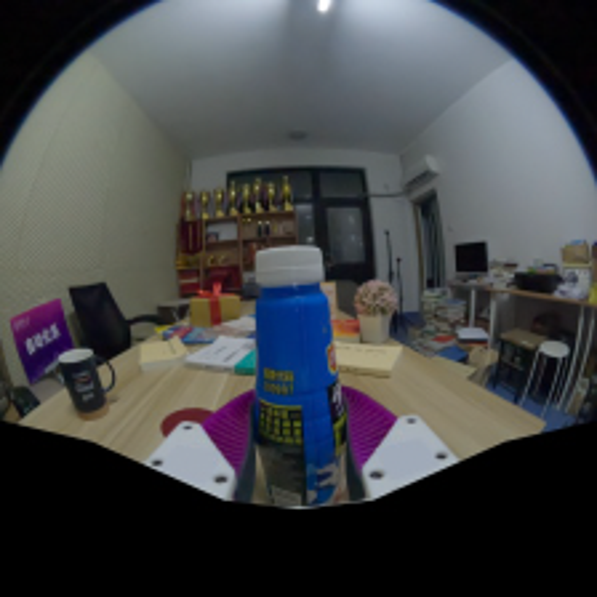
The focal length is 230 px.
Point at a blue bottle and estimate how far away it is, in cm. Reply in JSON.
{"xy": [299, 414], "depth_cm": 9.4}
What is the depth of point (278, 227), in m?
3.328
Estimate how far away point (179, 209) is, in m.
3.132
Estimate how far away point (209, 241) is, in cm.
327.6
